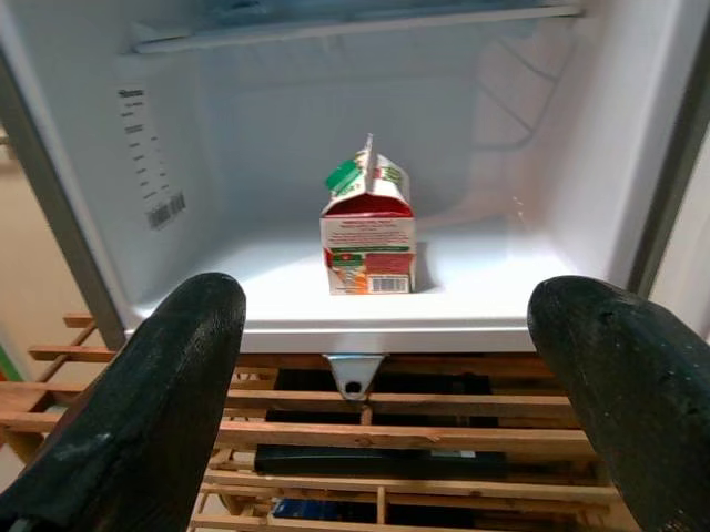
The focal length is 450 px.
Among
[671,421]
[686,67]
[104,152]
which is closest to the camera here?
[671,421]

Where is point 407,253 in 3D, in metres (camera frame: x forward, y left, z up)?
(0.331, -0.041, 0.004)

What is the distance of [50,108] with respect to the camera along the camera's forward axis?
0.282 m

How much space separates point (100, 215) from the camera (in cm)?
32.4

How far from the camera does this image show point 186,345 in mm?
70

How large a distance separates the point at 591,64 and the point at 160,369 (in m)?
0.346

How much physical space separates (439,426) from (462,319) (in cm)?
7.8

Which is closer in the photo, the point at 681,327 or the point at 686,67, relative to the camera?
the point at 681,327

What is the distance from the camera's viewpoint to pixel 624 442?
0.072 meters

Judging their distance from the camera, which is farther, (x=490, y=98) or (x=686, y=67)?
(x=490, y=98)

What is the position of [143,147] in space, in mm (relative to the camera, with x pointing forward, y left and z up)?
(366, 170, 91)

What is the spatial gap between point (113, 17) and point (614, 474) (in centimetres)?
40.4

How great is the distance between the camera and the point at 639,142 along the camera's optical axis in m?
0.254

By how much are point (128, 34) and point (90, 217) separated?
149 millimetres

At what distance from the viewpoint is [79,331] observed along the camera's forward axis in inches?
17.59

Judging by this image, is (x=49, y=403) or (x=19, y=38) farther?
(x=49, y=403)

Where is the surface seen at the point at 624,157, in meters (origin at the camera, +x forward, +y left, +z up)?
(0.270, -0.165, 0.061)

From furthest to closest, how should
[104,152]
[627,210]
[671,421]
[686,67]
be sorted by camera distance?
[104,152] → [627,210] → [686,67] → [671,421]

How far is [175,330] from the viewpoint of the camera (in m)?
0.073

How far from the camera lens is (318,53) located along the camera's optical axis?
0.426 m

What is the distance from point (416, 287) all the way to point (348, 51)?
234 mm

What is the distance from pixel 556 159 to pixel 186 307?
0.371 metres

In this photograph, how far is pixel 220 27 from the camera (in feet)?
1.518
